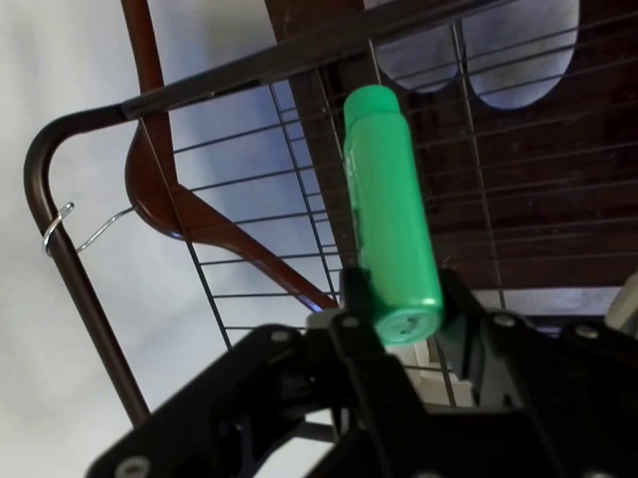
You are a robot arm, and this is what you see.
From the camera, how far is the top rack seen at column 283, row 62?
28.4 centimeters
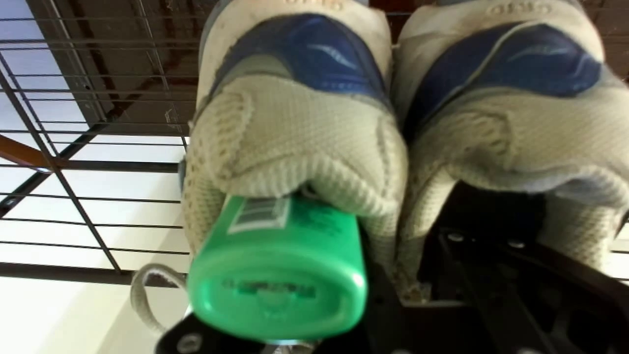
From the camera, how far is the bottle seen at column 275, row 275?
7.6 centimeters
